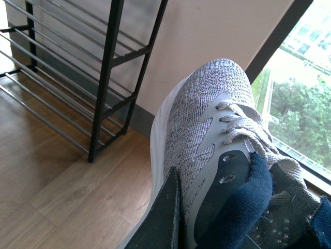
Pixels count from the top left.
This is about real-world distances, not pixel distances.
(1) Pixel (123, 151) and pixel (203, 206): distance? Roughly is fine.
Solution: 0.79 m
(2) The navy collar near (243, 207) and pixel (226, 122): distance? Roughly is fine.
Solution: 0.05 m
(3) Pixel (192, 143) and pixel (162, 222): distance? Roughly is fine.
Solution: 0.05 m
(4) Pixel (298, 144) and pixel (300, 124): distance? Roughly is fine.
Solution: 0.09 m
